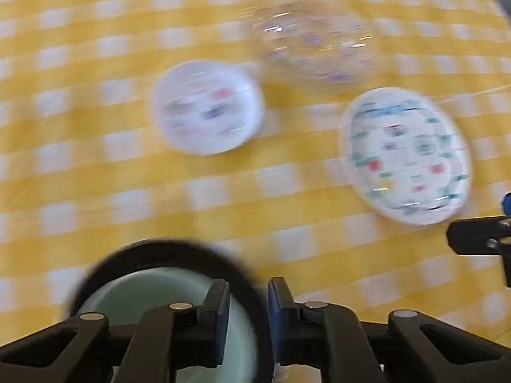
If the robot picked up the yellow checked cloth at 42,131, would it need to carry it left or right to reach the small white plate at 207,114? Right
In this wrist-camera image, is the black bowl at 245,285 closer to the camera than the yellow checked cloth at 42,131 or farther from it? Closer
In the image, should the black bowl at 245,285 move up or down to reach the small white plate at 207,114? Up
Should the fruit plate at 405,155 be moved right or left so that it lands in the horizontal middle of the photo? Left
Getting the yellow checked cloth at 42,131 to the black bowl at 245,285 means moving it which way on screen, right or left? Right
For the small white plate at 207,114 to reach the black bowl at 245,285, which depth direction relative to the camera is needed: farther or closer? Closer
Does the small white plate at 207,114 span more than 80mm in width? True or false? True
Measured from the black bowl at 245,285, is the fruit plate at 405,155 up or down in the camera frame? Up
